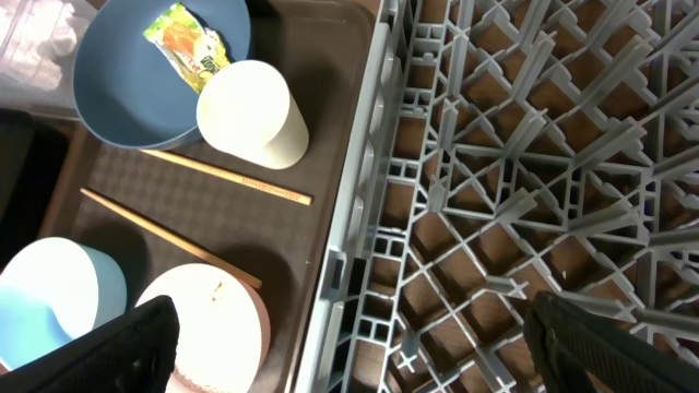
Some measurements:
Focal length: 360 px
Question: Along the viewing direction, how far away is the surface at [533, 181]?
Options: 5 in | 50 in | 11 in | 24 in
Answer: 11 in

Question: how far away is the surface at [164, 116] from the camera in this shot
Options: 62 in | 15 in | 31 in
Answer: 15 in

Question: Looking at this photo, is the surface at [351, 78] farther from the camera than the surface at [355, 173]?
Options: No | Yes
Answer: Yes

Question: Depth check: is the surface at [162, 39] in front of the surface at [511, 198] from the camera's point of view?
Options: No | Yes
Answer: No

